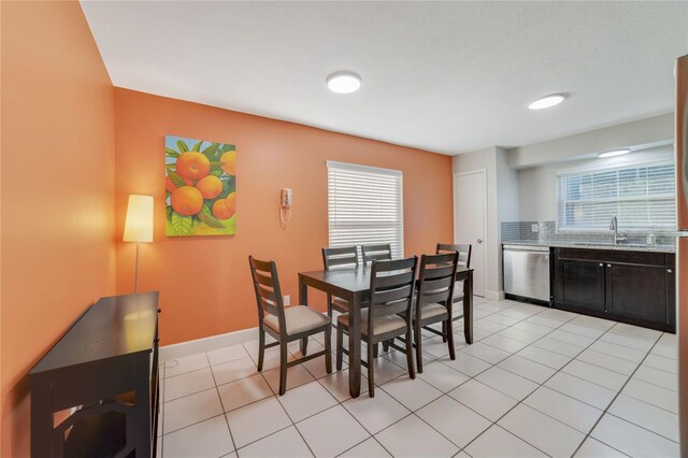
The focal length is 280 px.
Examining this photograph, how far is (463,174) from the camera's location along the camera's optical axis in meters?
4.85

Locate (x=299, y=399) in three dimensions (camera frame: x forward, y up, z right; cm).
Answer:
(200, -120, -31)

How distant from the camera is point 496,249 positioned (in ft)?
14.5

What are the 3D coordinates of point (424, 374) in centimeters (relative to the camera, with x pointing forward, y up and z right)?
(230, -118, 65)

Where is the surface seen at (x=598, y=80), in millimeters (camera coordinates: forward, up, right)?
(2387, 1252, 2138)

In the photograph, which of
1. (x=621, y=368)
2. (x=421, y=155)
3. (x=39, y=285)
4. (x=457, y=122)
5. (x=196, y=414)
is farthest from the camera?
(x=421, y=155)

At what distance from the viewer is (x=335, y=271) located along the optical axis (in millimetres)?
2834

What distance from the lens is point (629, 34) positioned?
71.7 inches

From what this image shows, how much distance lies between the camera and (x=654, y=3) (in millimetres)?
1572

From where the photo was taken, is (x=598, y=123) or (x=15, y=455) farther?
(x=598, y=123)

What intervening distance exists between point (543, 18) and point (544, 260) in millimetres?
3265

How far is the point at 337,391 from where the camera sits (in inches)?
82.2

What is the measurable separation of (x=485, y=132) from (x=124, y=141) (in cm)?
401

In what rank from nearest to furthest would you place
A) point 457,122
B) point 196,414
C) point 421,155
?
point 196,414
point 457,122
point 421,155

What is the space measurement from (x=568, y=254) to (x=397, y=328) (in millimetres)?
3036

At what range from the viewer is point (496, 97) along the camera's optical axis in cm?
270

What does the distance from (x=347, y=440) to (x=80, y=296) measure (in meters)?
1.67

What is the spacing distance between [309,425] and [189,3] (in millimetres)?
2524

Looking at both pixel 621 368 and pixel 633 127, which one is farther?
pixel 633 127

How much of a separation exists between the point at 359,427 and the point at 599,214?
450 centimetres

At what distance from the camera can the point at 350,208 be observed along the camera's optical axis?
3814mm

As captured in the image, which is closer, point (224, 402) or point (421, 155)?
point (224, 402)

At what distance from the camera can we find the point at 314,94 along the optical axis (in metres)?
2.57
